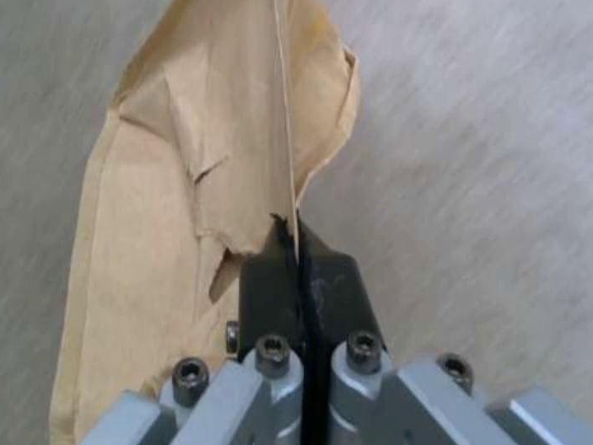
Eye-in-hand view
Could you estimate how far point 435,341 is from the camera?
Somewhere near 24.6 cm.
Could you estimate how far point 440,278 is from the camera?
Somewhere near 25.5 cm.
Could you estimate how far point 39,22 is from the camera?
Somewhere near 22.7 cm.
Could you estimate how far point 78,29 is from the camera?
Somewhere near 23.2 cm.
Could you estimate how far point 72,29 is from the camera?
Somewhere near 23.2 cm.
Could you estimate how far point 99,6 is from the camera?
Somewhere near 24.0 cm.
